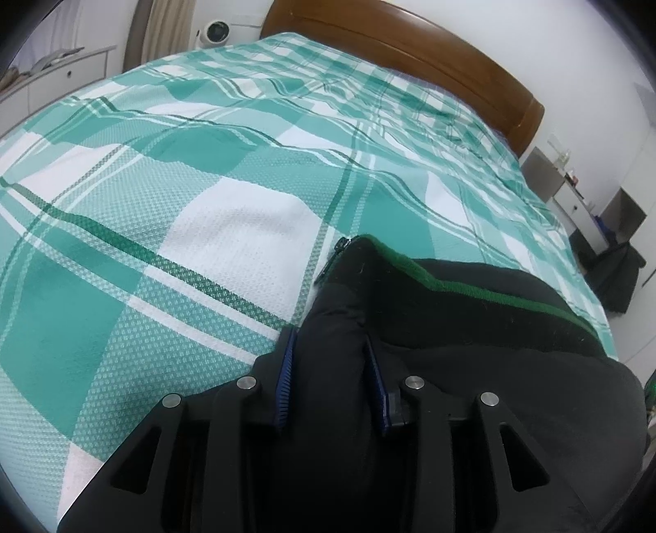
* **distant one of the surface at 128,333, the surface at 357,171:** surface at 357,171
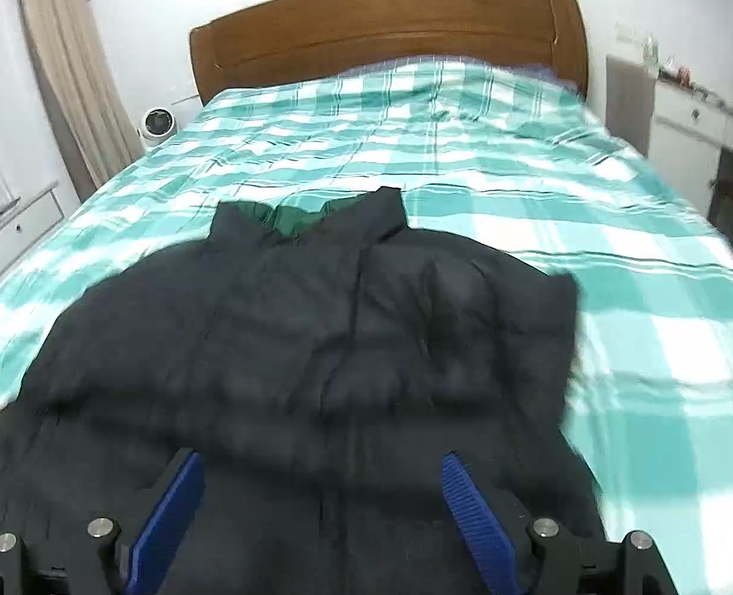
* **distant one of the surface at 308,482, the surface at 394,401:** surface at 394,401
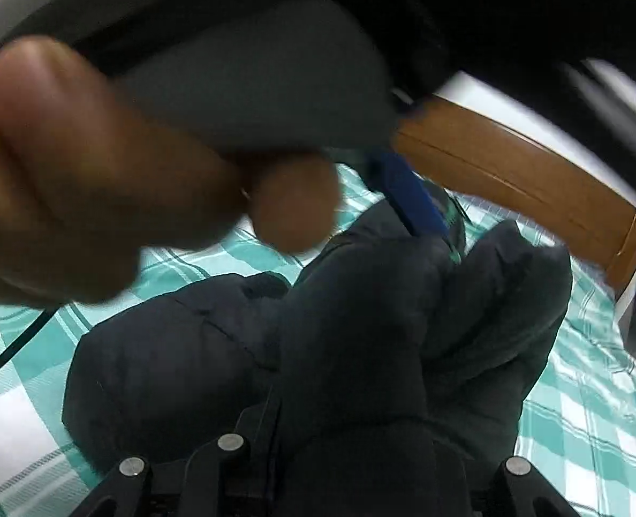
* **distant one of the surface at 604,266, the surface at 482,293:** surface at 604,266
